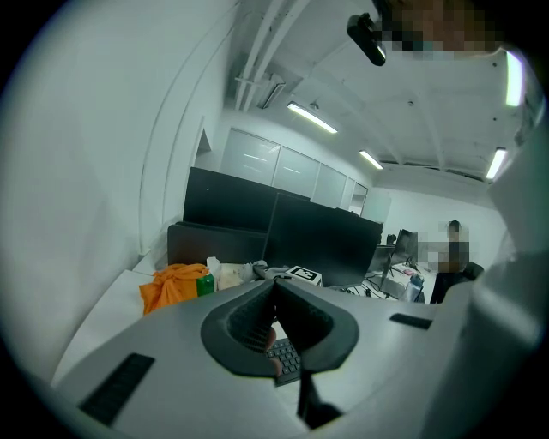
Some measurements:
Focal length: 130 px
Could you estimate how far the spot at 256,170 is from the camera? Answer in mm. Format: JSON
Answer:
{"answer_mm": 2752}
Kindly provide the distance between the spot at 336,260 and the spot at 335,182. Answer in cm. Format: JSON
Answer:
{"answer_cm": 376.0}
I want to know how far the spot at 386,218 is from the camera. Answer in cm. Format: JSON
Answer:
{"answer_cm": 363.1}
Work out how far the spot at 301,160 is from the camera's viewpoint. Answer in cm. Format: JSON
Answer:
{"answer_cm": 306.3}
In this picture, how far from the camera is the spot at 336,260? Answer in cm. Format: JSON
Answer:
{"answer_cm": 45.2}
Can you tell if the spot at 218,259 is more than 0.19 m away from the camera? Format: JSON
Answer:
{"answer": true}
